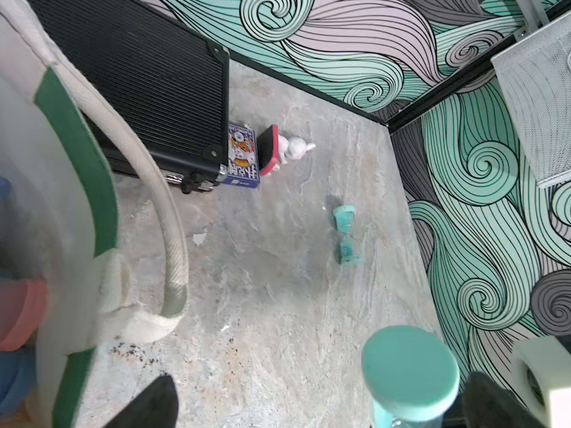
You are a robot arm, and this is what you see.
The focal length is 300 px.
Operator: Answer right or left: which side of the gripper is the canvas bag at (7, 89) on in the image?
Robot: Left
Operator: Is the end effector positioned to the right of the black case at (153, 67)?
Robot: Yes
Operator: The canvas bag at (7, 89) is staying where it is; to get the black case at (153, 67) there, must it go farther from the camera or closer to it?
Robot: Closer
